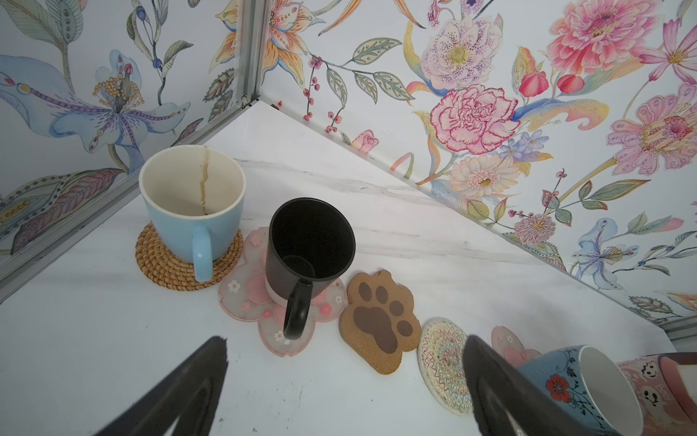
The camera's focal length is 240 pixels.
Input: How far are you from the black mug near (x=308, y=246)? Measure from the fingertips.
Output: 22.1 cm.
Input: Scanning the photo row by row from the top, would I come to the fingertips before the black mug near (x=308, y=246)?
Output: No.
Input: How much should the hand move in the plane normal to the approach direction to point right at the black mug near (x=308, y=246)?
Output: Left 4.3 cm; down 8.7 cm.
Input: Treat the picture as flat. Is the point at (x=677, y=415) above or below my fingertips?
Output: Below.
